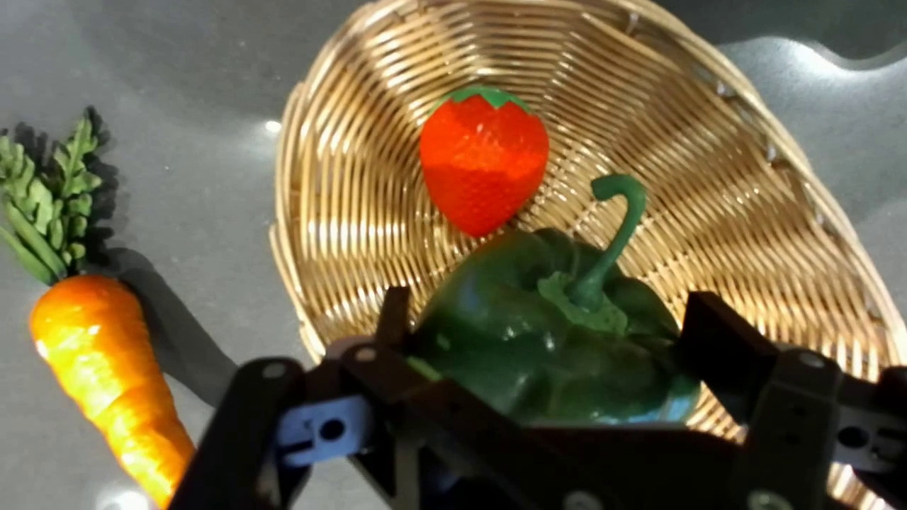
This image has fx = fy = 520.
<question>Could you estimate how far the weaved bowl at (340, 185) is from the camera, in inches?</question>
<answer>7.4 inches</answer>
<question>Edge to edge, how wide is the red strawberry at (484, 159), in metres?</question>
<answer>0.044 metres</answer>
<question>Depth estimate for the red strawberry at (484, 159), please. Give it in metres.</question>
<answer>0.174 metres</answer>
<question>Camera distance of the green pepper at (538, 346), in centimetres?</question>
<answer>13.5 centimetres</answer>
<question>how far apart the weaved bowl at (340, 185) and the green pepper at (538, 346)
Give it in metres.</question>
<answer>0.095 metres</answer>
